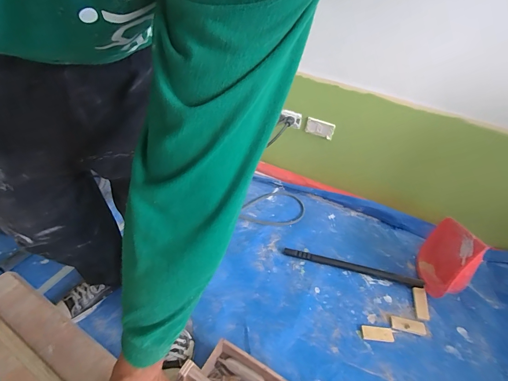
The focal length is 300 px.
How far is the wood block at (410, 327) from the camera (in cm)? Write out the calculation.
Edge pixels: (390, 321), (426, 330)
Real span ≈ 12.2 cm
Span in the image = √((426 - 390)² + (330 - 321)²) = 37 px
Distance from the camera = focal length × real span / span in the image = 300 × 12.2 / 37 = 98.9 cm
